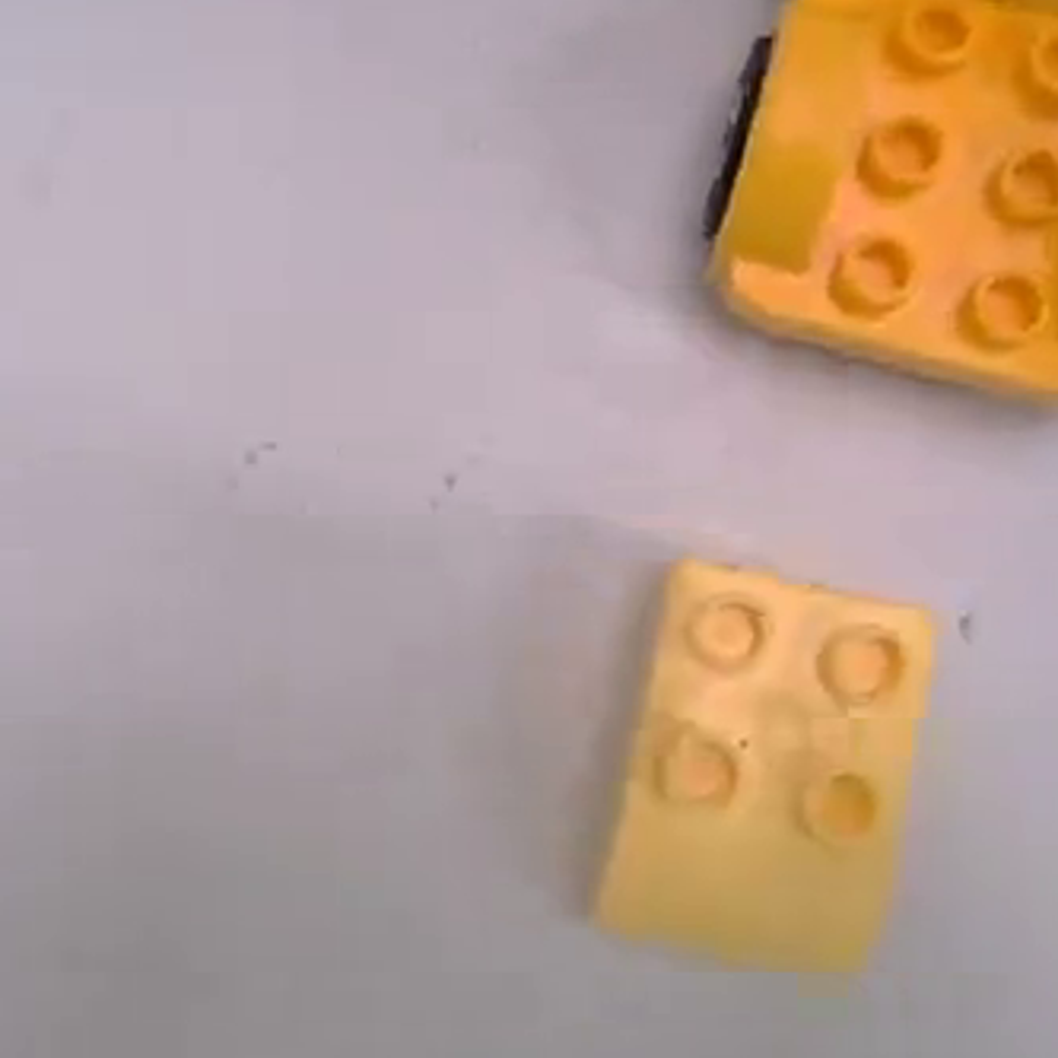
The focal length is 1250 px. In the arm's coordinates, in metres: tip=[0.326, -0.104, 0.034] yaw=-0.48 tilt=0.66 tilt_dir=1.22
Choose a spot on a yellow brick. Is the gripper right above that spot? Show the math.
Yellow brick: pixel (773, 764)
Spot straight below the gripper: (578, 792)
Offset right in the image ≈ 0.025 m
Offset up in the image ≈ 0.005 m
Image right, in the arm's axes = (cos(yaw), sin(yaw)) = (cos(-0.48), sin(-0.48)) = (0.887, -0.462)
Image up, in the arm's axes = (-sin(yaw), cos(yaw)) = (0.462, 0.887)
Move = offset right × image right + offset up × image up = 0.025 × (0.887, -0.462) + 0.005 × (0.462, 0.887) = (0.024, -0.007) m
New position = tip + move = (0.326, -0.104) + (0.024, -0.007) = (0.350, -0.111) m
Distance to move = √(0.024² + (-0.007)²) = 0.025 m
Lined up (within 0.02 m)? 0.025 ≥ 0.02, so no
